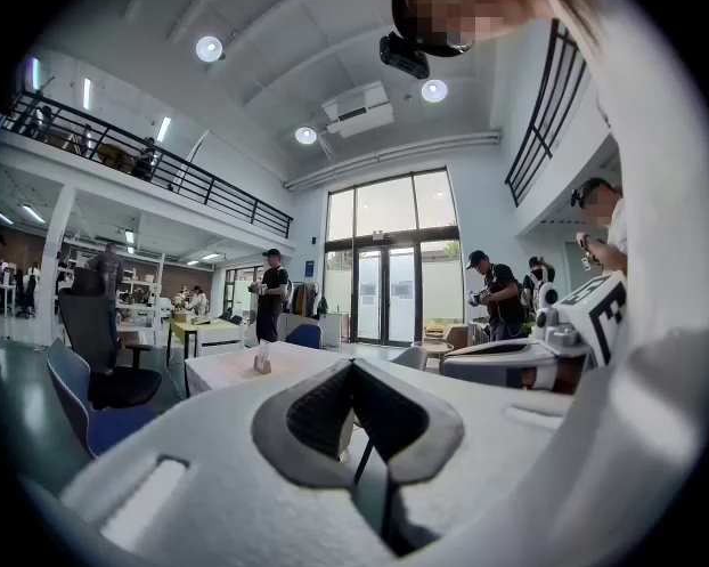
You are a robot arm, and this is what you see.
(1) Between the spot at pixel (373, 169) and the spot at pixel (260, 236), what's the distance, in metres? Tell me briefly.
Solution: About 3.53 metres.
(2) Between the spot at pixel (475, 135) and the spot at pixel (249, 184), what's the distance, in metres? Tell me briefly.
Solution: About 5.97 metres.
(3) Between the spot at pixel (315, 204) and the spot at pixel (445, 264), what's the distance, in metres? Tell me briefly.
Solution: About 4.06 metres.
(4) What's the camera depth reading for the spot at pixel (445, 264), in metres? Tell me briefly.
Solution: Maybe 3.60 metres.
(5) What distance separates the spot at pixel (315, 204) from the camera, in metres? Tell me briefly.
Solution: The depth is 4.95 metres.
(6) How far is the spot at pixel (408, 305) from me, looking through this camera, in metres? Tell me briefly.
Solution: Depth: 3.84 metres.
(7) Is the spot at pixel (373, 169) more distant from the camera than 1.7 metres? True or false?
Solution: true
(8) Camera-to-spot at pixel (249, 184) range, in metres? Tell me briefly.
Solution: The camera is 3.84 metres from the spot at pixel (249, 184).
